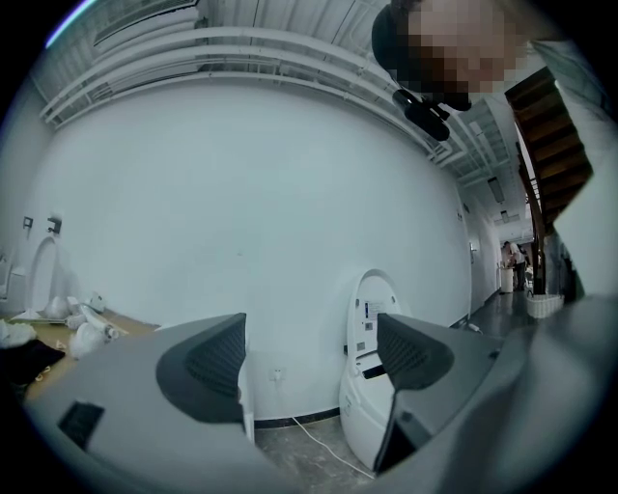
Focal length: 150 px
### The surface at (x=399, y=166) or the surface at (x=266, y=339), farther from camera?
the surface at (x=399, y=166)

### How far off is the surface at (x=430, y=304) from whoever took this picture? Roughly is fine.
about 98 cm

### the depth at the surface at (x=399, y=262)? Roughly is fine.
about 93 cm

